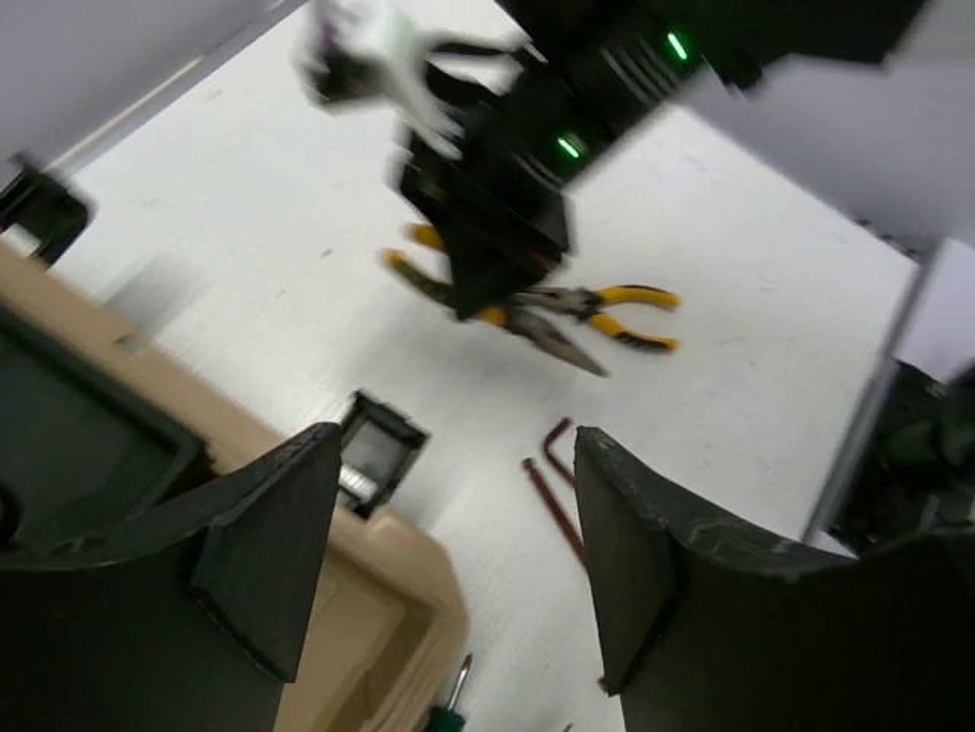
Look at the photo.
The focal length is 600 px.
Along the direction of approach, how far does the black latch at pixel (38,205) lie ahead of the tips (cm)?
22.0
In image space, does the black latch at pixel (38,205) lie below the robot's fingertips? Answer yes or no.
no
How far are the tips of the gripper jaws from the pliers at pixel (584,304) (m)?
0.418
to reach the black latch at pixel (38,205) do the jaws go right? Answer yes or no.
no
